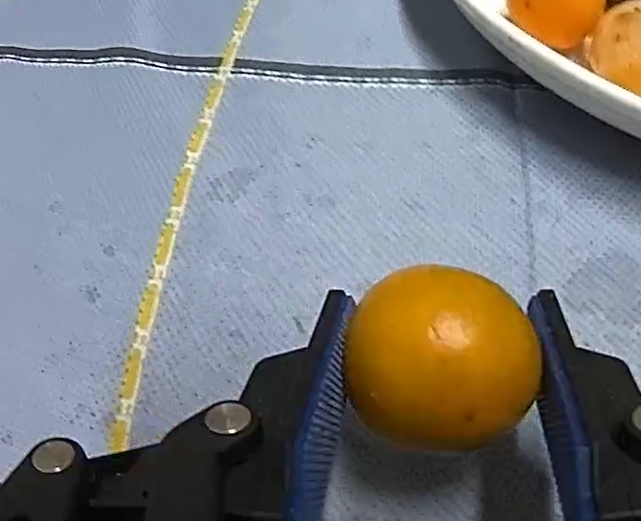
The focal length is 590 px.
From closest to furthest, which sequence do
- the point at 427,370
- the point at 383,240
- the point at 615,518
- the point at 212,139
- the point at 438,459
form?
the point at 615,518, the point at 427,370, the point at 438,459, the point at 383,240, the point at 212,139

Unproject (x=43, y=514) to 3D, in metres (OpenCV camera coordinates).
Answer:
(-0.039, 0.035, 0.068)

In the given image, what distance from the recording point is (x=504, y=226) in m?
0.166

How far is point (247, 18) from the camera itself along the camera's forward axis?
0.227m

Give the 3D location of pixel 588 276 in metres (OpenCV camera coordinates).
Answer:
(0.075, 0.006, 0.154)

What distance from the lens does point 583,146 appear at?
0.178 m

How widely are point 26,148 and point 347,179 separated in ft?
0.406

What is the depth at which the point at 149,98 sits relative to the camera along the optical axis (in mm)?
208

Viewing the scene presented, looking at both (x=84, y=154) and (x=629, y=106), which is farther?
(x=84, y=154)

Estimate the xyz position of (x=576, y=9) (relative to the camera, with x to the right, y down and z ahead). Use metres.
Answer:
(0.082, -0.081, 0.165)

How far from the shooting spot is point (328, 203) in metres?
0.177

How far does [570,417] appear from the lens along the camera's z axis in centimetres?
8.2

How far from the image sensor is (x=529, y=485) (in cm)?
12.9

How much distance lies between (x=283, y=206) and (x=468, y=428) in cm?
10.0

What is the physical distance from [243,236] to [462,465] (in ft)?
0.292

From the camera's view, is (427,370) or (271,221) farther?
(271,221)

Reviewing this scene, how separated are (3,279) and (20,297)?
1.1 centimetres

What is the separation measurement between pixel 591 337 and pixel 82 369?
0.140m

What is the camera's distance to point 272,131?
0.193 m

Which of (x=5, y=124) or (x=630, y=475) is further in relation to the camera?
(x=5, y=124)

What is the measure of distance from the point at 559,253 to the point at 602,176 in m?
0.034

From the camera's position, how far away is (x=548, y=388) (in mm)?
98

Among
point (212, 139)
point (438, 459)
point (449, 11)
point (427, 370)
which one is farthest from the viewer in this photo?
point (449, 11)
